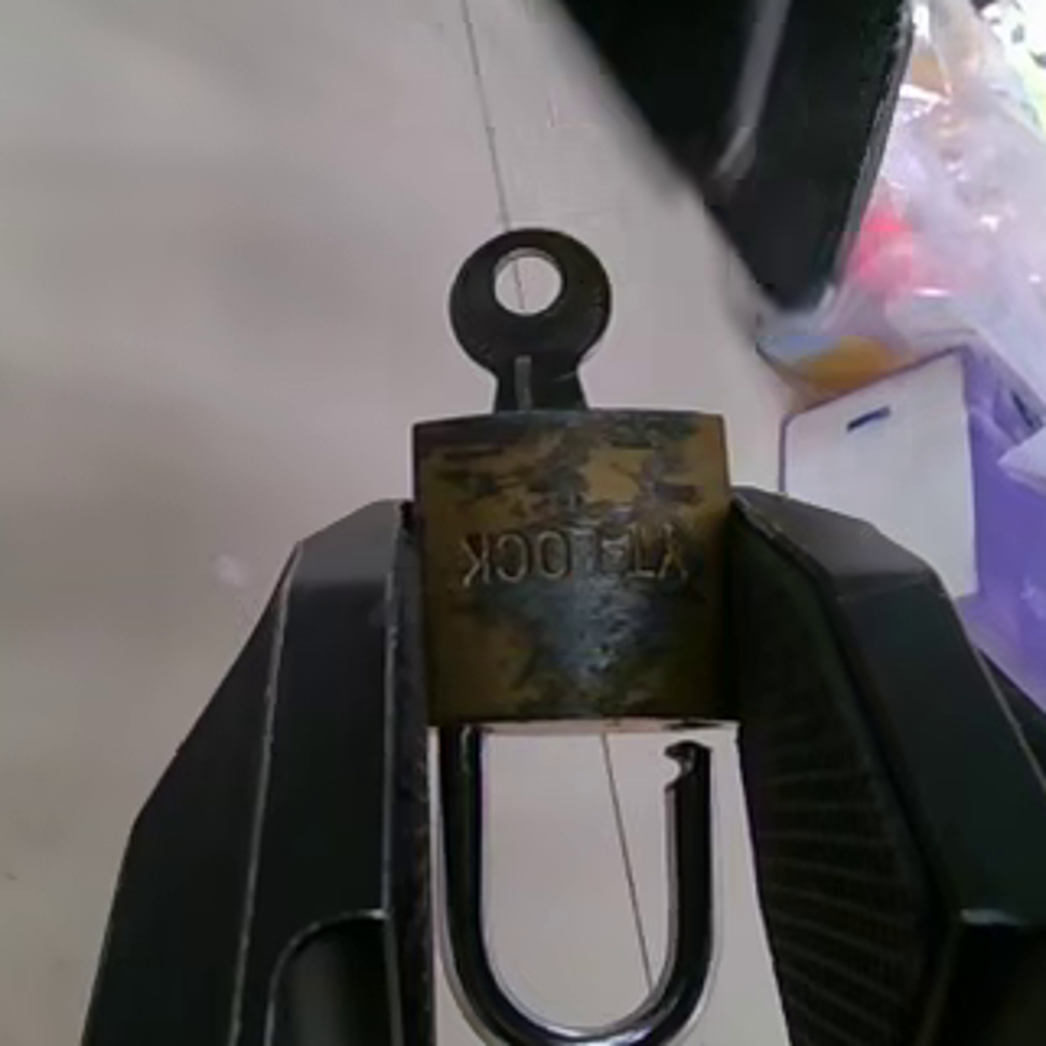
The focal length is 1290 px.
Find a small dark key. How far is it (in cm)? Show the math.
Position in the image: (526, 324)
Edges: (451, 320), (607, 320)
Size in the image = 607 - 451 = 156 px
Real size ≈ 1.4 cm
Distance = focal length * real size / size in the image = 1290 * 1.4 / 156 = 11.6 cm
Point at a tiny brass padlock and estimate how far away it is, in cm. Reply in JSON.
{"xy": [565, 571], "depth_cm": 9.2}
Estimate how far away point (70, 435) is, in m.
0.21
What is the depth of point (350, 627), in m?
0.08
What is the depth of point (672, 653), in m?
0.09
